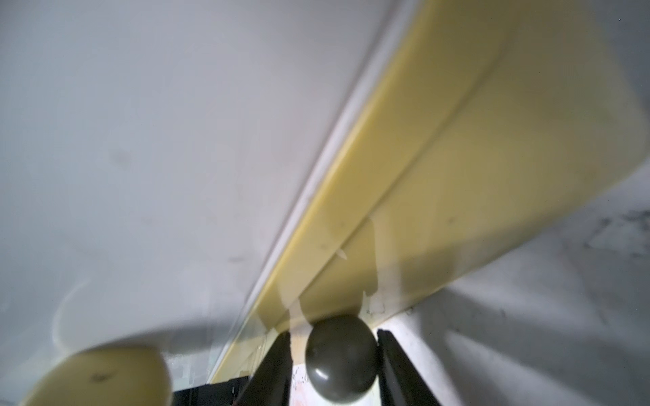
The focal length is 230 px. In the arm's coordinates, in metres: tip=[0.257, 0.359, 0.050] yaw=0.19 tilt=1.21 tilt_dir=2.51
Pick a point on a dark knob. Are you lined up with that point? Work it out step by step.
Dark knob: pixel (339, 362)
Going straight down, the gripper lands at: (329, 340)
Gap right in the picture ~ 0.018 m
Gap up in the picture ~ -0.002 m
Picture right, in the arm's axes = (cos(yaw), sin(yaw)) = (cos(0.19), sin(0.19)) = (0.982, 0.189)
Picture up, in the arm's axes = (-sin(yaw), cos(yaw)) = (-0.189, 0.982)
Move = gap right * picture right + gap up * picture up = 0.018 * (0.982, 0.189) + (-0.002) * (-0.189, 0.982) = (0.018, 0.001) m
Goal = tip + move = (0.257, 0.359) + (0.018, 0.001) = (0.275, 0.360) m
Length of the move = sqrt(0.018**2 + 0.001**2) = 0.018 m
Lined up (within 0.02 m)? 0.018 < 0.02, so yes
